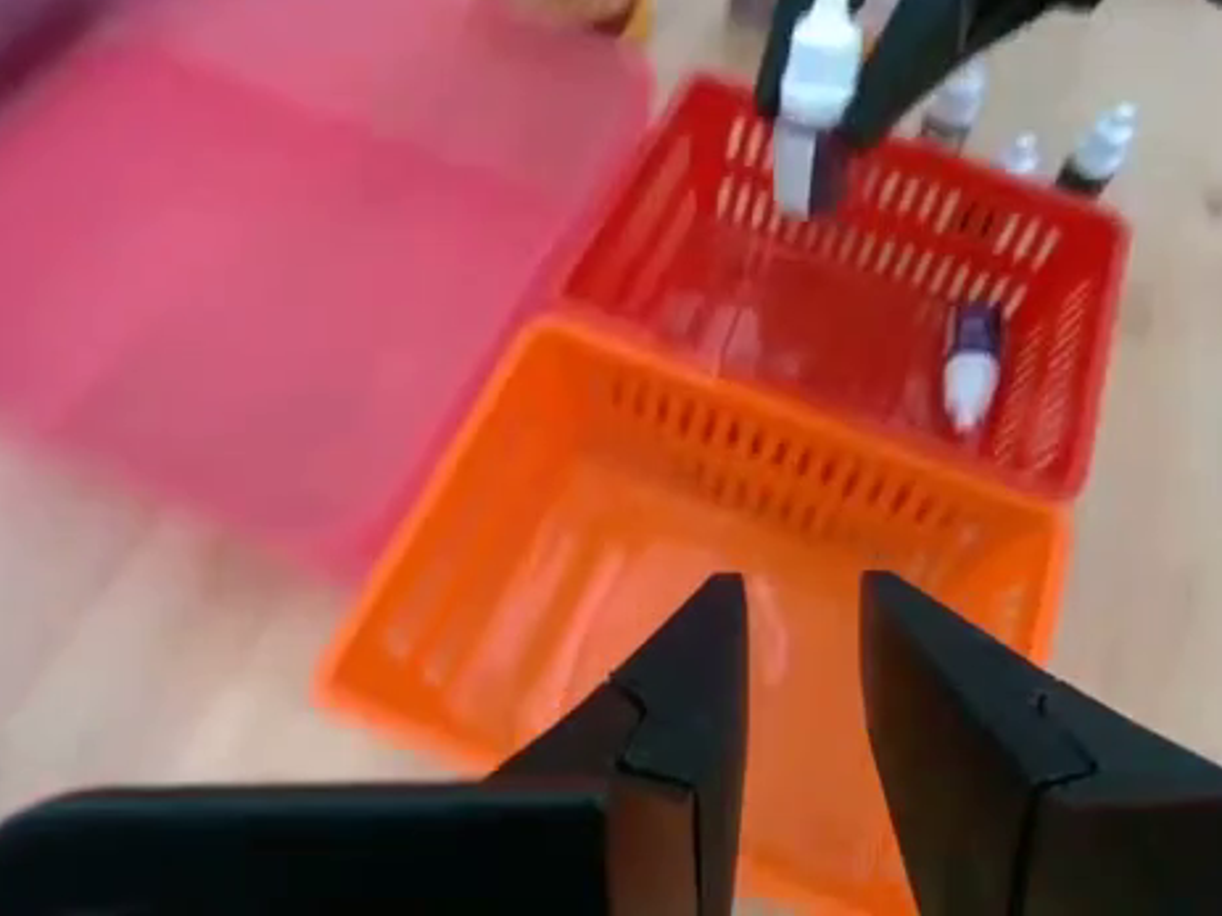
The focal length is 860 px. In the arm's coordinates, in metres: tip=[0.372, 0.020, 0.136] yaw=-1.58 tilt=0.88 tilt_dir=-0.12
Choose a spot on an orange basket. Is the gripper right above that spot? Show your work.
Orange basket: at (661, 539)
Going straight down, the gripper lands at: (692, 784)
Offset right in the picture ≈ -0.011 m
Offset up in the picture ≈ 0.069 m
Picture right, in the arm's axes = (cos(yaw), sin(yaw)) = (cos(-1.58), sin(-1.58)) = (-0.009, -1.000)
Picture up, in the arm's axes = (-sin(yaw), cos(yaw)) = (1.000, -0.009)
Move = offset right × picture right + offset up × picture up = -0.011 × (-0.009, -1.000) + 0.069 × (1.000, -0.009) = (0.069, 0.010) m
New position = tip + move = (0.372, 0.020) + (0.069, 0.010) = (0.441, 0.030) m
Distance to move = √(0.069² + 0.010²) = 0.070 m
Lined up (within 0.02 m)? 0.070 ≥ 0.02, so no
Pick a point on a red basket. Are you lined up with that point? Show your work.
Red basket: at (845, 302)
Going straight down, the gripper lands at: (692, 784)
Offset right in the picture ≈ 0.053 m
Offset up in the picture ≈ 0.163 m
Picture right, in the arm's axes = (cos(yaw), sin(yaw)) = (cos(-1.58), sin(-1.58)) = (-0.009, -1.000)
Picture up, in the arm's axes = (-sin(yaw), cos(yaw)) = (1.000, -0.009)
Move = offset right × picture right + offset up × picture up = 0.053 × (-0.009, -1.000) + 0.163 × (1.000, -0.009) = (0.163, -0.054) m
New position = tip + move = (0.372, 0.020) + (0.163, -0.054) = (0.535, -0.034) m
Distance to move = √(0.163² + (-0.054)²) = 0.172 m
Lined up (within 0.02 m)? 0.172 ≥ 0.02, so no
